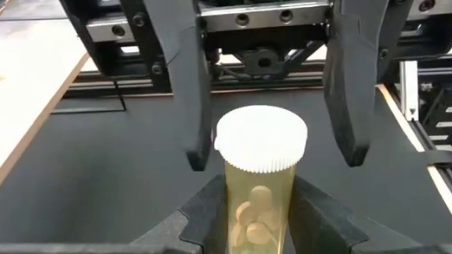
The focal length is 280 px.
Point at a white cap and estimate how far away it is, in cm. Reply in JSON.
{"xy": [261, 131], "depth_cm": 9.0}
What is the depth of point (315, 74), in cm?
57.6
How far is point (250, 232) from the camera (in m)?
0.097
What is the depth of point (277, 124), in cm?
9.2
